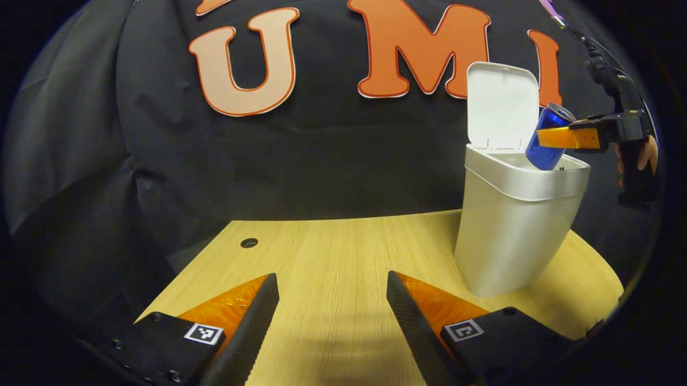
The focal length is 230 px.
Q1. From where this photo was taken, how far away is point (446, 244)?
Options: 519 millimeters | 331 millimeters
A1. 519 millimeters

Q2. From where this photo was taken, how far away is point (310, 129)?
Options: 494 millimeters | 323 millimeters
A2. 494 millimeters

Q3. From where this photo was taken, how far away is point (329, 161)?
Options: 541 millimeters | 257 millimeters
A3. 541 millimeters

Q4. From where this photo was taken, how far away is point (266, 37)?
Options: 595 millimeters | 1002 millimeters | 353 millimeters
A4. 353 millimeters

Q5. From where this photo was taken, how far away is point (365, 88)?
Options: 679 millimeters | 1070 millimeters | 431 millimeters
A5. 431 millimeters

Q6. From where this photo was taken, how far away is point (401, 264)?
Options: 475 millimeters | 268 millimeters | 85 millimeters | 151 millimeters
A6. 475 millimeters

